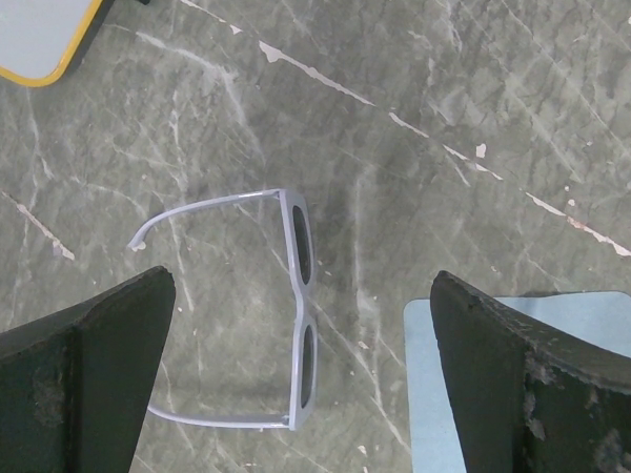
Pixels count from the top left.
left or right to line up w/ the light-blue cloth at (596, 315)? right
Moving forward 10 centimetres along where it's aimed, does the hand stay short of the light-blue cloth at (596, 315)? nope
